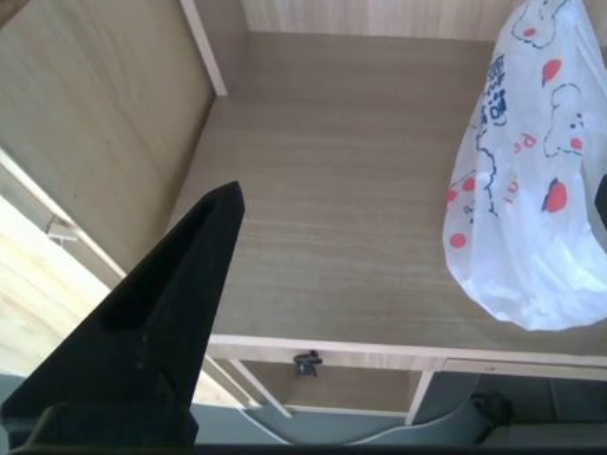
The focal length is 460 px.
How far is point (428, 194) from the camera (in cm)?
53.6
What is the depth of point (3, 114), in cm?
31.8
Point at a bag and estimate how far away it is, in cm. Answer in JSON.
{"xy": [549, 138], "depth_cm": 40.3}
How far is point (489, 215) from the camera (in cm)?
44.7
